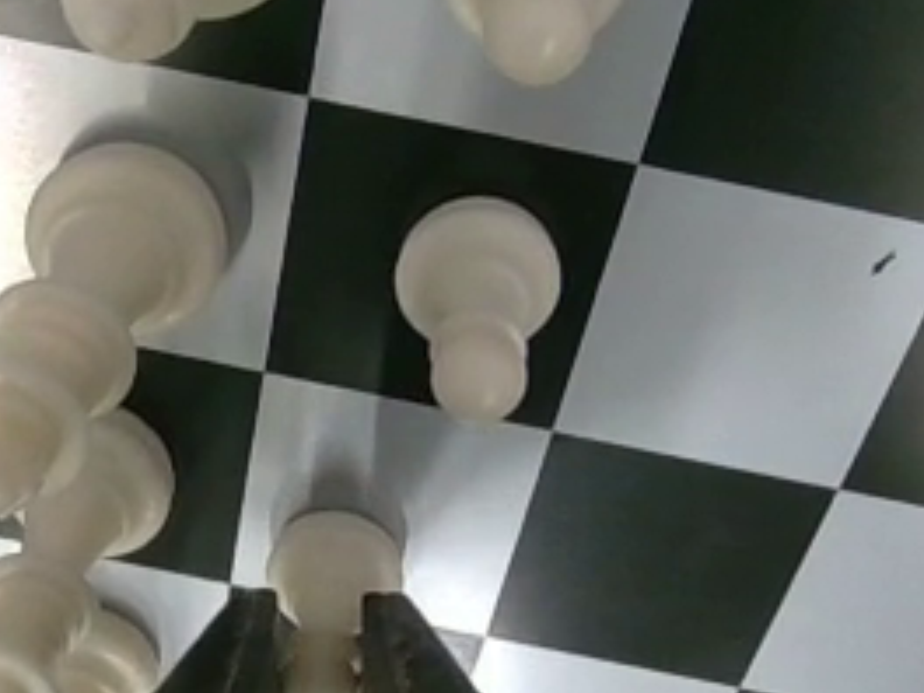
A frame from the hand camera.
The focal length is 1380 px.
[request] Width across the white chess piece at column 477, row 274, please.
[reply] 1.4 centimeters
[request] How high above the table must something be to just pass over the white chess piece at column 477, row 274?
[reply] 4.0 centimeters
